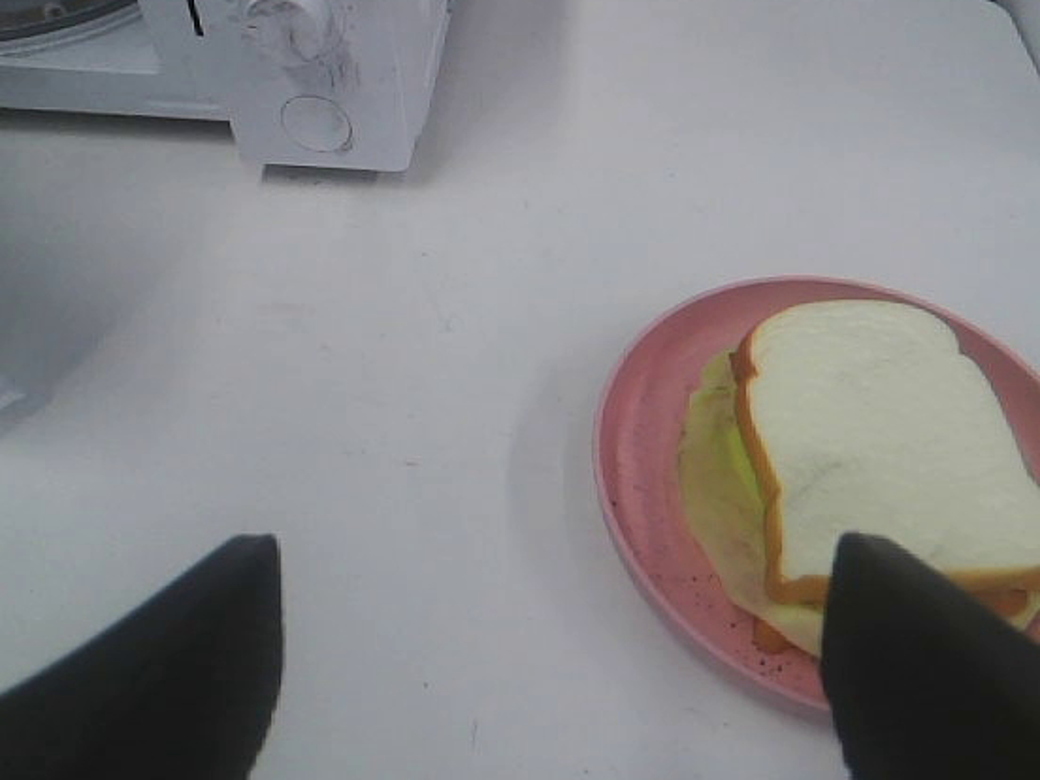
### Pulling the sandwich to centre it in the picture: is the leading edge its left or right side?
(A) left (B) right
A

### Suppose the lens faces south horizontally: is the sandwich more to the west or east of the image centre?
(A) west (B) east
A

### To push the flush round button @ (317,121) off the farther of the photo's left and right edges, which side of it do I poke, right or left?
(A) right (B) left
B

